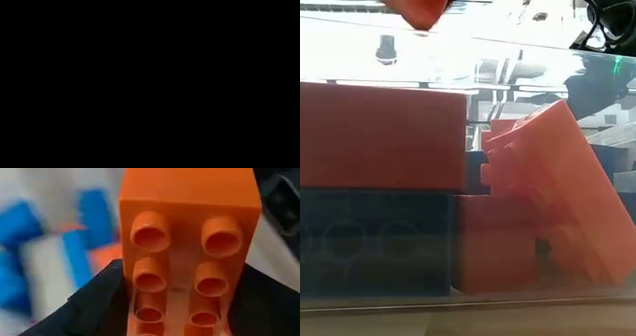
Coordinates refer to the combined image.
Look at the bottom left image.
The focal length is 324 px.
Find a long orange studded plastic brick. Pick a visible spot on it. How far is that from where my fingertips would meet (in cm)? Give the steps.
Where the fingertips would meet: at (174, 276), depth ≈ 11.0 cm
Long orange studded plastic brick: at (188, 248), depth ≈ 7.9 cm
Forward = object depth − fingertip depth = 7.9 − 11.0 = -3.1 cm
Right of the fingertips ≈ 0.1 cm
Down from the fingertips ≈ -1.2 cm
Total distance = √(forward² + right² + down²) = √((-3.1)² + 0.1² + (-1.2)²) = 3.3 cm
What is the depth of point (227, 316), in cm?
9.6
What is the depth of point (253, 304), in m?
0.079
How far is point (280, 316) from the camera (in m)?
0.067
